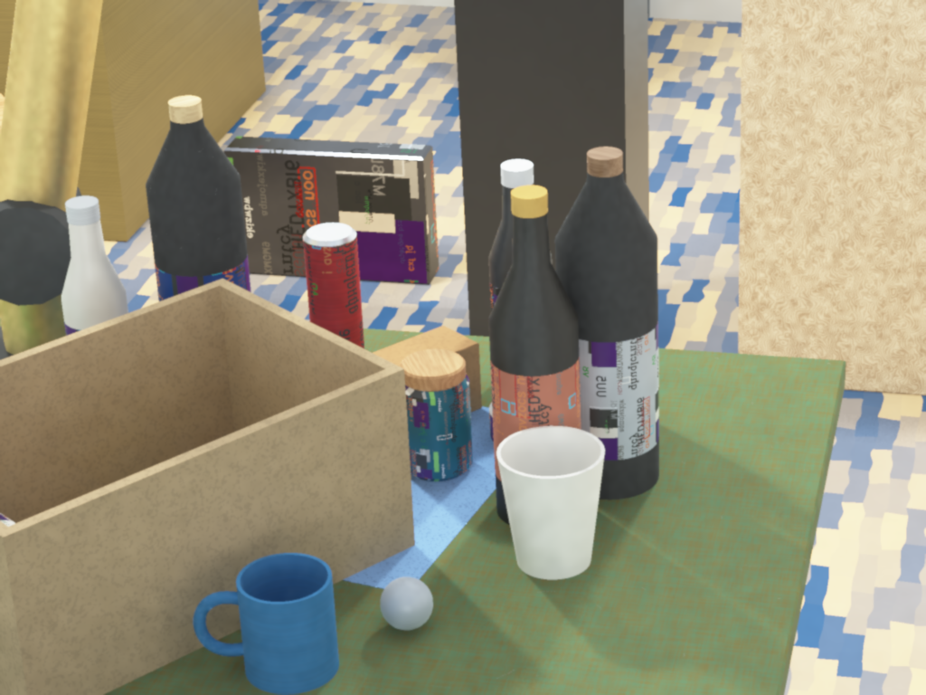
### Does the camera see the bottle at <532, 336> at a greater distance than the can at <334, 280>?
No

### Does the camera see the jar at <438, 414> at a greater distance than pixel <450, 297>?
No

### please estimate depth for pixel <312, 385>
1.96 m

### Please report the distance between the lens and pixel <559, 409>.
1.90 m

### How far away does pixel <424, 414> sit from the point where this was shot?
2.00 m

### Distance of pixel <76, 404> from camera < 4.5 m?
Yes

### Tell me if pixel <326, 492> is nearer to the camera than 1 m.
No

### how far is pixel <450, 297> from the can at <334, 280> in real life
1.61 m

